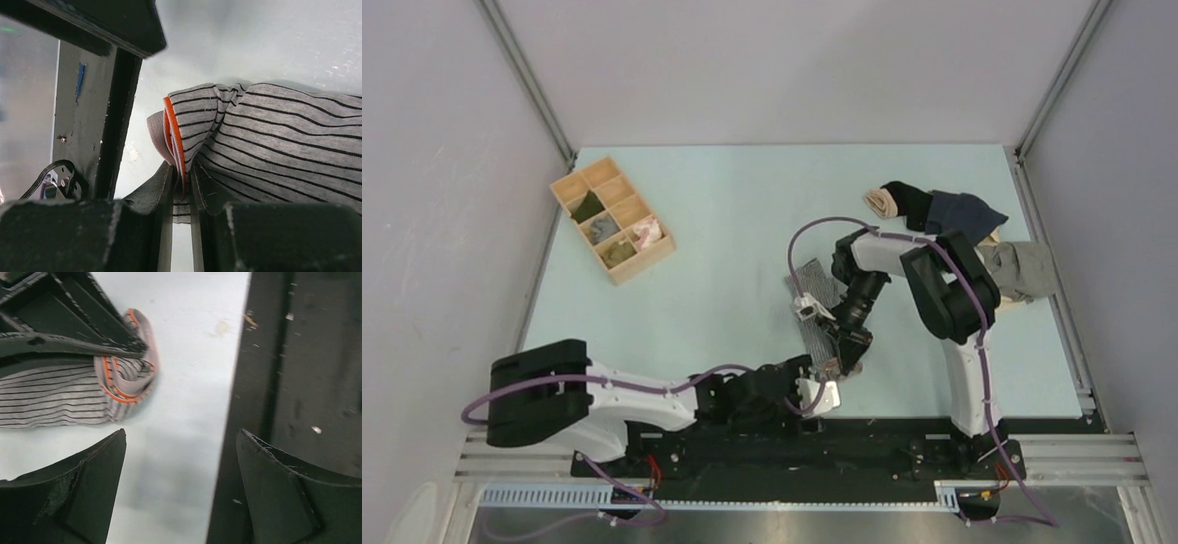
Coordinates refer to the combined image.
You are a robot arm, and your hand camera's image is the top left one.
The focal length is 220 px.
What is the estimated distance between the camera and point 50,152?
0.34 metres

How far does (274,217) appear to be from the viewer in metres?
0.03

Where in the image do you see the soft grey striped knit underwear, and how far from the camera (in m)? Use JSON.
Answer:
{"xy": [271, 141], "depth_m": 0.113}

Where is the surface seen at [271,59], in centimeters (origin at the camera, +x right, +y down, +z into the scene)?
(4.7, -3.8, 12.0)

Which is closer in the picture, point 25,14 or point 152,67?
point 25,14

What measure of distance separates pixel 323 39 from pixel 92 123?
22.2 cm

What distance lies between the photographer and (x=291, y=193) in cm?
11.0

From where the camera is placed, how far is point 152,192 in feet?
0.29

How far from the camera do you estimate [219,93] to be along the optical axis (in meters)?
0.13

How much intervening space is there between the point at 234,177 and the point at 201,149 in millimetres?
28

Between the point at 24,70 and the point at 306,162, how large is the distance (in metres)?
0.45

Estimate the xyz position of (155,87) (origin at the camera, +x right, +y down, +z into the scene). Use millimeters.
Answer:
(-23, -36, 181)

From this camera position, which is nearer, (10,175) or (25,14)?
(25,14)

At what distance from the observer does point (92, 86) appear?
23.9 centimetres

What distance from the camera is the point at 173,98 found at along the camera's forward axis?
0.376 ft

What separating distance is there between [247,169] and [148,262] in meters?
0.08

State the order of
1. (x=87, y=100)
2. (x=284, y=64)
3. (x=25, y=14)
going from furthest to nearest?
1. (x=87, y=100)
2. (x=25, y=14)
3. (x=284, y=64)

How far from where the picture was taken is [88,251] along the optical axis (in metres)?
0.03
